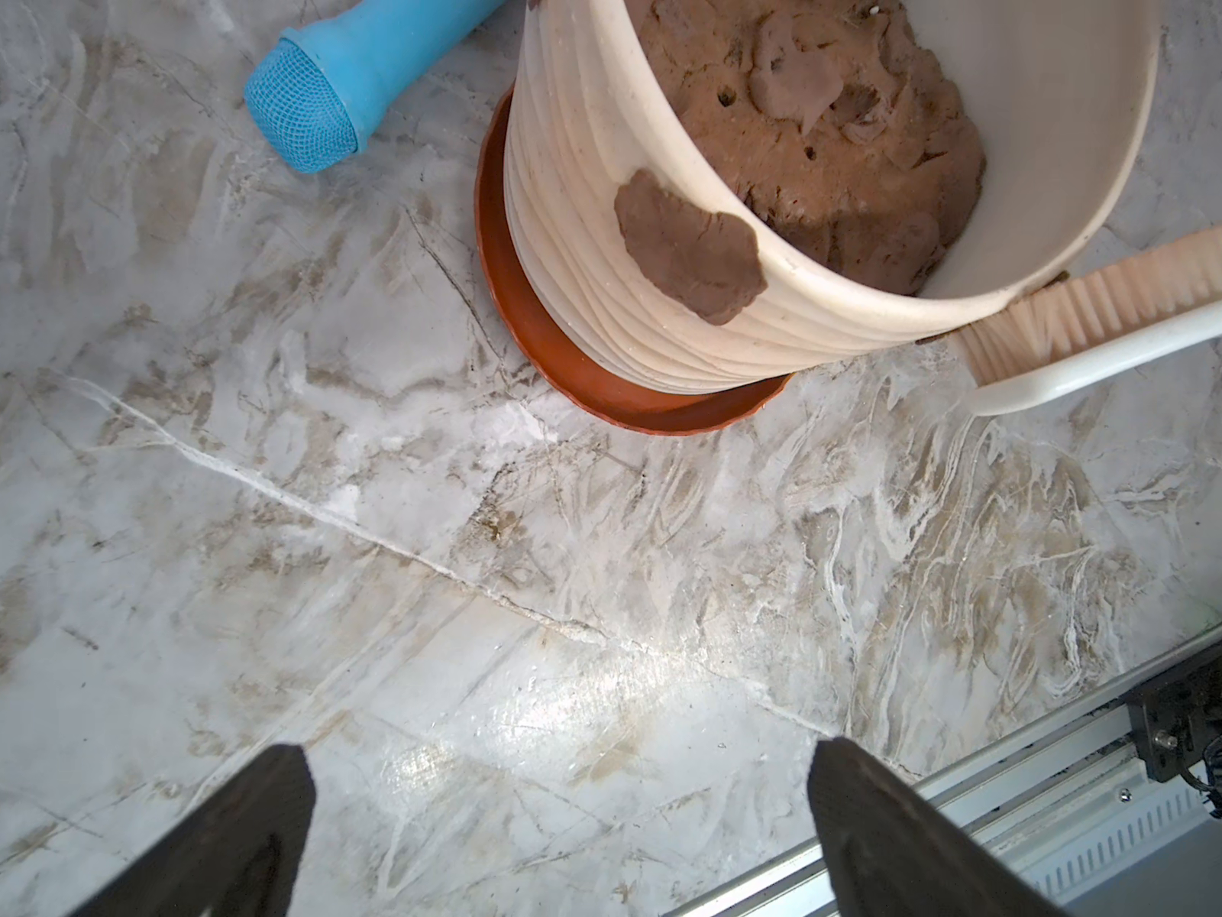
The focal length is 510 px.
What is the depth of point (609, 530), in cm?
30.5
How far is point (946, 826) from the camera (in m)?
0.070
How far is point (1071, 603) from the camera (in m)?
0.389
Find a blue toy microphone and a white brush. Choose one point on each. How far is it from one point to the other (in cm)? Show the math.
Blue toy microphone: pixel (340, 68), depth ≈ 22.9 cm
White brush: pixel (1038, 341), depth ≈ 15.2 cm
Offset across the image ≈ 27.5 cm
Depth offset = 22.9 - 15.2 = 7.7 cm
Total distance = sqrt(offset across the image^2 + depth offset^2) = sqrt(27.5^2 + 7.7^2) = 28.6 cm
